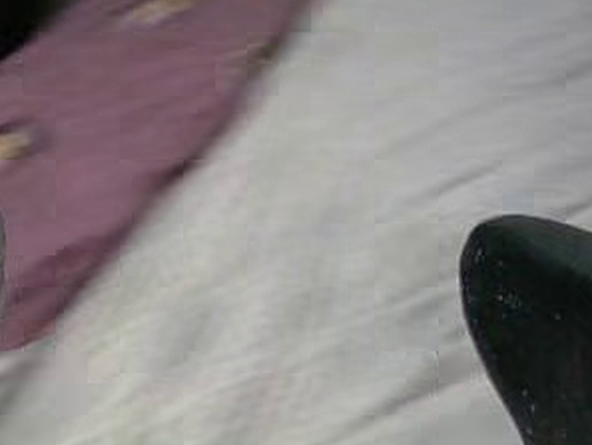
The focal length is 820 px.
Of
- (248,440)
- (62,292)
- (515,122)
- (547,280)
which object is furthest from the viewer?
(515,122)

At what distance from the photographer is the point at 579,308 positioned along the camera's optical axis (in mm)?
82

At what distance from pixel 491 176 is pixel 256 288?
24.0 cm

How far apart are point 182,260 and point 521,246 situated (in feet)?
2.03

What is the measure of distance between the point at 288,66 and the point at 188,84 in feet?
0.46

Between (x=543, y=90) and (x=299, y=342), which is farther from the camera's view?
(x=543, y=90)

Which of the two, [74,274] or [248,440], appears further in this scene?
[74,274]

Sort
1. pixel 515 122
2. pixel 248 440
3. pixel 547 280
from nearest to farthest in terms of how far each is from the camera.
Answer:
pixel 547 280
pixel 248 440
pixel 515 122

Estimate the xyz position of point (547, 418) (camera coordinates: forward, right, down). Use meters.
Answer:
(0.090, 0.026, 0.020)

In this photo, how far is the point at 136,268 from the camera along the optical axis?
701mm

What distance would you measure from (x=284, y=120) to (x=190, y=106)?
106 mm

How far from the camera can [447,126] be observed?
832 millimetres

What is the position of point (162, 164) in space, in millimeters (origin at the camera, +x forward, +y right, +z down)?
(813, -136, -58)

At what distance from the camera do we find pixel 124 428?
54.1 cm

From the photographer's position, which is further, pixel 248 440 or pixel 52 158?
pixel 52 158

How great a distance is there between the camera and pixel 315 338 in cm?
58.9

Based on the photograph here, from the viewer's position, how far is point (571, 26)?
98.5 cm

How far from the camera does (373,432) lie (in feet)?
1.68

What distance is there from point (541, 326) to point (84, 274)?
2.080 ft

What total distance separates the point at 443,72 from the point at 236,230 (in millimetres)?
345

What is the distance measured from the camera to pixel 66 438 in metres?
0.54

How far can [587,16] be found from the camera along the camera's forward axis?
100.0cm

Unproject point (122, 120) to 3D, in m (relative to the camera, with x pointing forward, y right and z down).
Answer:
(0.895, -0.196, -0.114)
